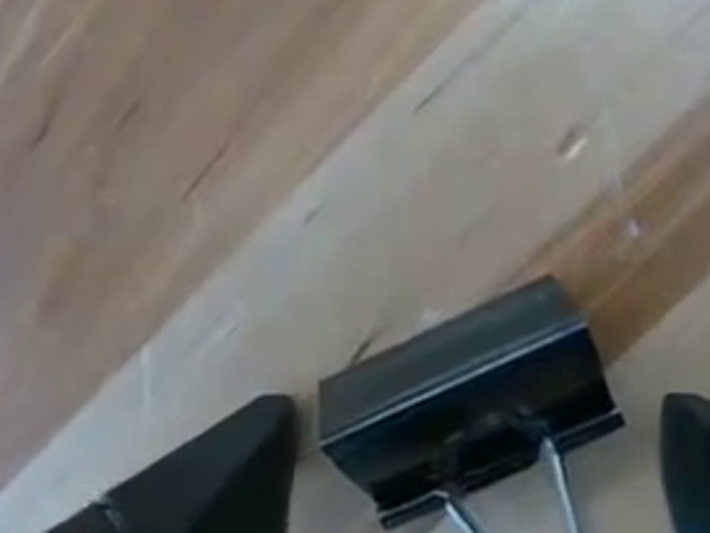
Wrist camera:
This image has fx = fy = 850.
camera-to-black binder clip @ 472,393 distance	10 centimeters
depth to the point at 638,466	11 centimeters
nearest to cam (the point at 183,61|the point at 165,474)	the point at 165,474
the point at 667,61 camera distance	10 centimeters
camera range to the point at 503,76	10 centimeters
